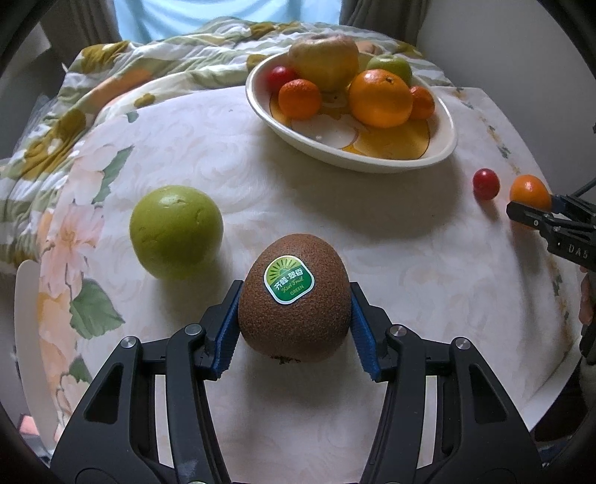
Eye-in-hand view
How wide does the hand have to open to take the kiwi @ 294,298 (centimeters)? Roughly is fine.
5
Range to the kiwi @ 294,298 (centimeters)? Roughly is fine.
8
